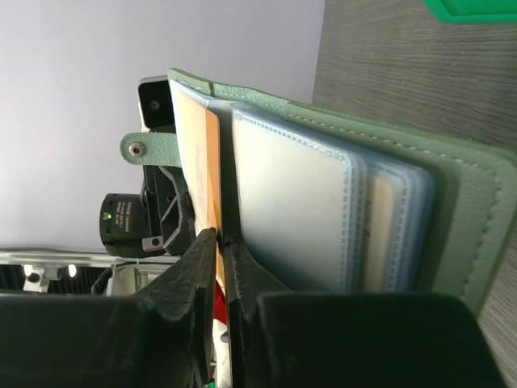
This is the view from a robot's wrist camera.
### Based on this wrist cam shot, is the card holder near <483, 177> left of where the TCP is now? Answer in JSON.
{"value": false}

